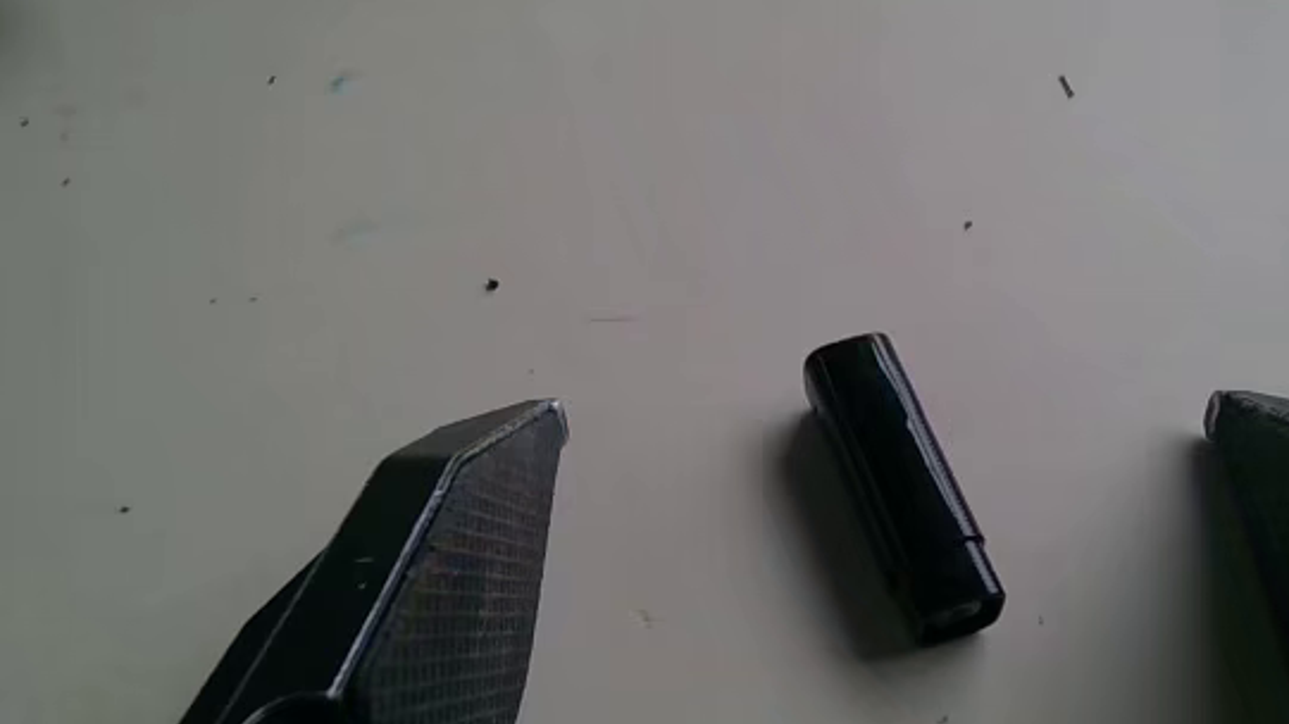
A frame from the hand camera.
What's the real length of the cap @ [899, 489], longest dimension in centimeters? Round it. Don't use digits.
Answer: three centimetres
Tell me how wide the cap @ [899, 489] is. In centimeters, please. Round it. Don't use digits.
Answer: one centimetre
